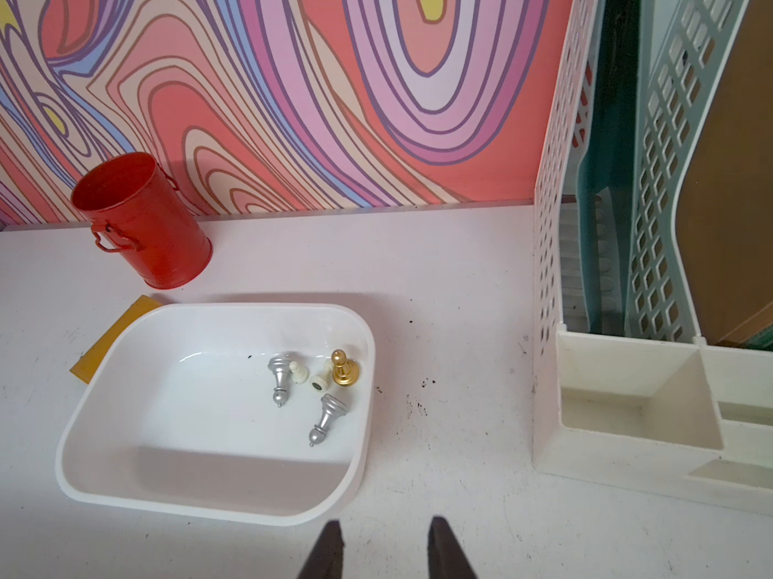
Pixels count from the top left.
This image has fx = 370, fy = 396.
(1) distance from fingertips to the red cup? A rough figure will do. Say it as you would aloud.
Solution: forty-three centimetres
